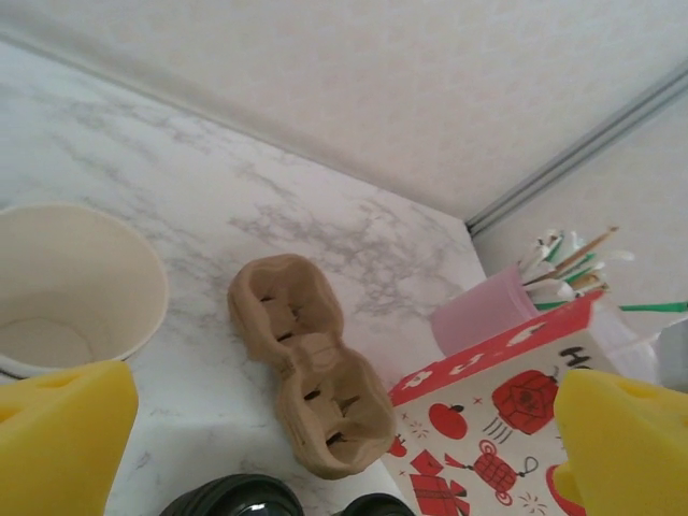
- Which of the spot at (612, 459) and the spot at (671, 101) is at the front, depth-wise? Tell me briefly.
- Looks like the spot at (612, 459).
- Is the spot at (393, 30) nearer the camera than the spot at (669, 243) is?
- yes
- Determine whether the spot at (213, 96) is positioned at a distance of less than 30 cm from the camera.
- no
- How far off is the spot at (438, 392) from whoever took this picture? Tell me briefly.
- It's about 40.3 cm away.
- How far into the scene is the spot at (569, 206), counting from the camera? Tell me briefly.
- It's 81.9 cm away.
- I want to know how far the spot at (438, 392) is from the spot at (393, 30). Tell me briefly.
- I get 44.6 cm.
- dist the spot at (213, 96) to the spot at (669, 243)? Tell me briefly.
- Approximately 74.6 cm.
